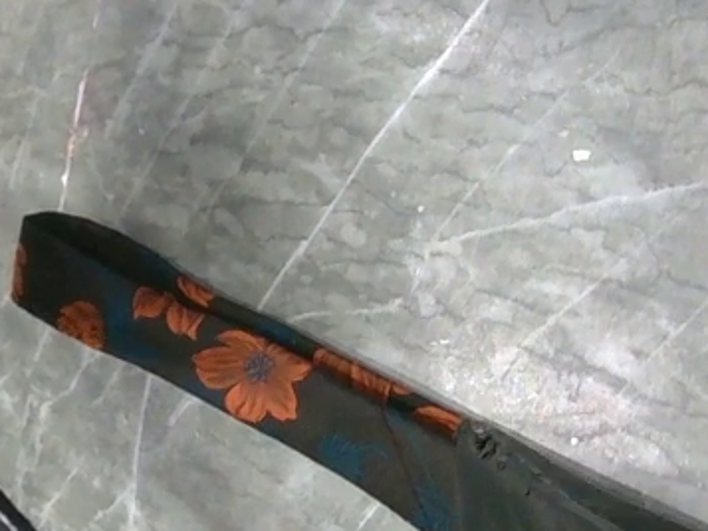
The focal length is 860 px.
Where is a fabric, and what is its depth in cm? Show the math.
Pixel: (94, 282)
Endpoints: (229, 414), (281, 321)
Apparent size = √((281 − 229)² + (414 − 321)²) = 107 px
True size ≈ 3.6 cm
Distance = focal length × true size ÷ apparent size = 860 × 3.6 ÷ 107 = 28.9 cm
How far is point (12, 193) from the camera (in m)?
0.407
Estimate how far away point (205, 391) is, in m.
0.294
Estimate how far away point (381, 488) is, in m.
0.255
